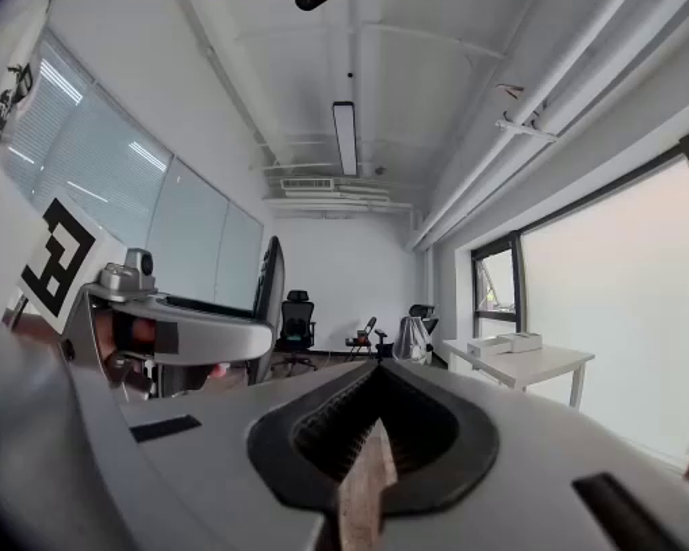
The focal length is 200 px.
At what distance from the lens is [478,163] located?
103.7 centimetres

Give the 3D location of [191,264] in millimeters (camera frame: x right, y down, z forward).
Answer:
(-1796, -98, 2189)

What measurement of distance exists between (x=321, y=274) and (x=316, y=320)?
2.752 feet

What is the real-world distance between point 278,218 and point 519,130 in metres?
4.072

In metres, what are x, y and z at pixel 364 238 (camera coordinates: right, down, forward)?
(0.373, -0.687, 3.785)

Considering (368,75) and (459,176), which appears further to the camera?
(459,176)

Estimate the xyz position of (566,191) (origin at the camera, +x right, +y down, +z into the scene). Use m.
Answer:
(1.414, -0.529, 0.787)

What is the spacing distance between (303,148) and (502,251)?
3.210 m

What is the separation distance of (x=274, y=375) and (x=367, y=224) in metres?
2.969

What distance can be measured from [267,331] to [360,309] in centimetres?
355.6

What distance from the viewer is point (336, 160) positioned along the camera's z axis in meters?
3.165

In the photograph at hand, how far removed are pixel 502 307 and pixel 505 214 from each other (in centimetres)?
133.9

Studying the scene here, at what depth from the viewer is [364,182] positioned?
3357 millimetres

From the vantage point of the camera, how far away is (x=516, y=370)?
2.317ft

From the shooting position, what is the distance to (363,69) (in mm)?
1519

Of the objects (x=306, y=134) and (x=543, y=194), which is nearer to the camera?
(x=543, y=194)

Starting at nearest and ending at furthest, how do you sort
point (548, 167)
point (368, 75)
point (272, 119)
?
point (548, 167) → point (368, 75) → point (272, 119)

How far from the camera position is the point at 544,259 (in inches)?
50.22

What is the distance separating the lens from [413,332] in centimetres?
207.6

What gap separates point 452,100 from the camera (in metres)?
1.636

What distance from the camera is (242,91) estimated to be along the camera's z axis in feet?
6.232

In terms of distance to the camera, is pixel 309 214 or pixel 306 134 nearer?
pixel 306 134

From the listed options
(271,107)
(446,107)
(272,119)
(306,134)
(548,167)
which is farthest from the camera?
(306,134)
